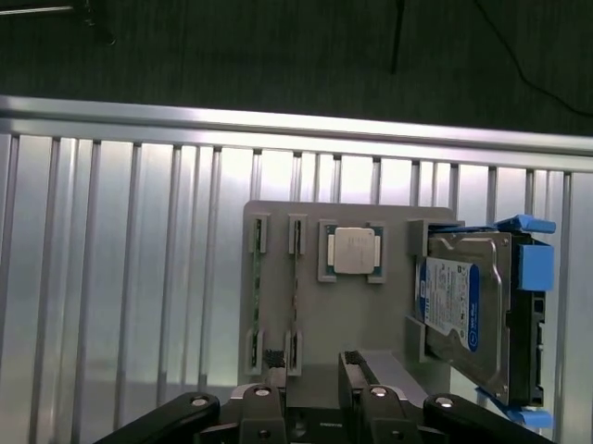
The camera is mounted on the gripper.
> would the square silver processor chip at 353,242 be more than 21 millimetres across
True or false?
true
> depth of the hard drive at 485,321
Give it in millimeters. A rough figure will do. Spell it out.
two hundred thirty millimetres
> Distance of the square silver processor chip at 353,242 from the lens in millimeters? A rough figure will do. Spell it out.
three hundred forty-one millimetres
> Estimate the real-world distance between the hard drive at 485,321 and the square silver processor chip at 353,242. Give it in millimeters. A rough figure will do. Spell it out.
one hundred thirty-seven millimetres
